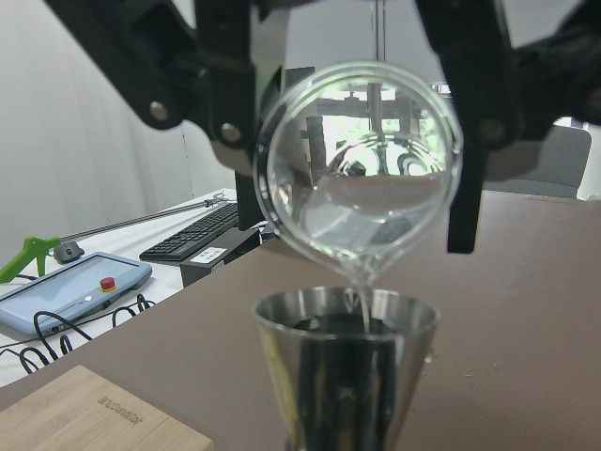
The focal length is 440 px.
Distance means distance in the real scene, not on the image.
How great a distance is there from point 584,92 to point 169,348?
59.9 centimetres

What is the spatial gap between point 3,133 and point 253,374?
2.319m

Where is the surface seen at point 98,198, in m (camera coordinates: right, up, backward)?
(-1.251, 0.181, -2.693)

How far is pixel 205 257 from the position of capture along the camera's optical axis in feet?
3.205

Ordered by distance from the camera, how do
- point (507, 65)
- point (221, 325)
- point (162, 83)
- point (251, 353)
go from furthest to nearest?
1. point (221, 325)
2. point (251, 353)
3. point (162, 83)
4. point (507, 65)

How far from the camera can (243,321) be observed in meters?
0.656

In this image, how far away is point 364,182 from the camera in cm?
12.5

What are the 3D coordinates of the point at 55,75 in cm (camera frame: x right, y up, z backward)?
(-134.6, 83.6, -239.0)

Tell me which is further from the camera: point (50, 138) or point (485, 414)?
point (50, 138)

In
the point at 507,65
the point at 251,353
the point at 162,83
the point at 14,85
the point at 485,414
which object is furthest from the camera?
the point at 14,85

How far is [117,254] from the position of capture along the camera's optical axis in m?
1.178

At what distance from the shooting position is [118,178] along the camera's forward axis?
2618 millimetres

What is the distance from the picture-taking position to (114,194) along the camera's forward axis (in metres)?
2.680

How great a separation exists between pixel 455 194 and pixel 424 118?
23 millimetres

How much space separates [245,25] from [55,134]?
9.015 ft

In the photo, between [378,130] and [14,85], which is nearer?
[378,130]

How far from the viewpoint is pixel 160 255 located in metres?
1.117

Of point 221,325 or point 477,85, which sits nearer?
point 477,85

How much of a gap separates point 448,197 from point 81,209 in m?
2.836

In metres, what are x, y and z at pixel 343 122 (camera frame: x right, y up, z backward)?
(0.012, 0.030, -0.124)

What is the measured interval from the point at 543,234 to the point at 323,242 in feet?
2.954

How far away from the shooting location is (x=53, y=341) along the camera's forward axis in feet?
2.608

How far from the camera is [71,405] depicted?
48.9 centimetres
